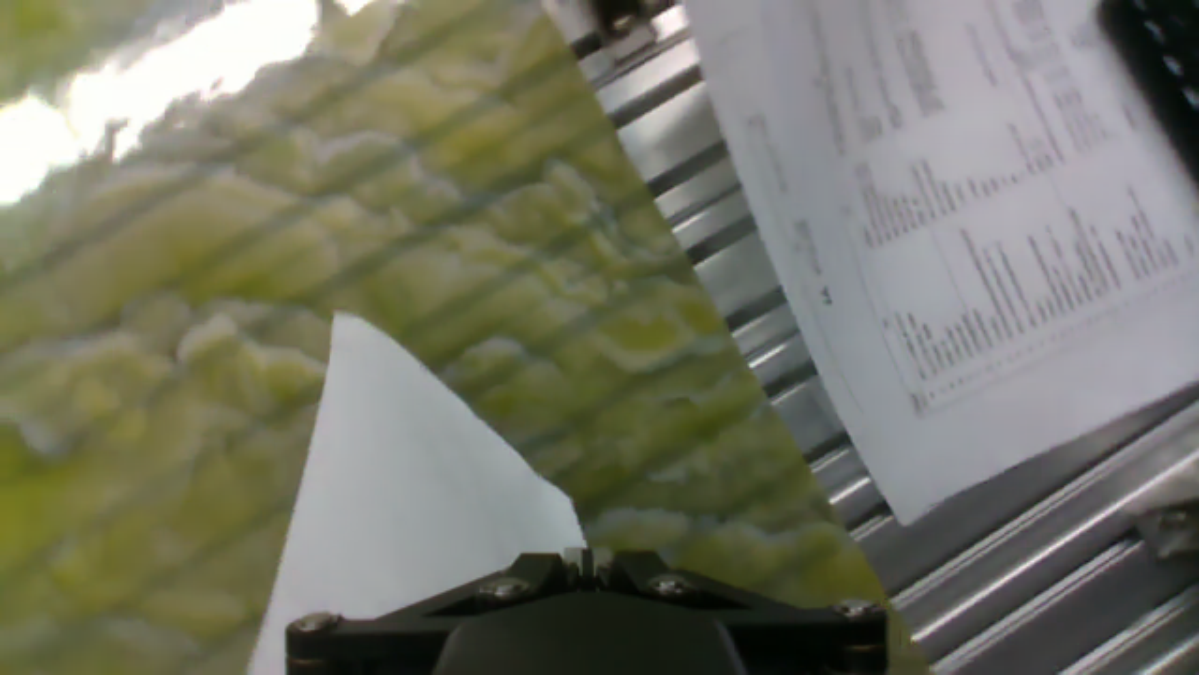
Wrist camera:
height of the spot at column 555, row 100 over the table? 0 mm
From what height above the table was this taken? 422 mm
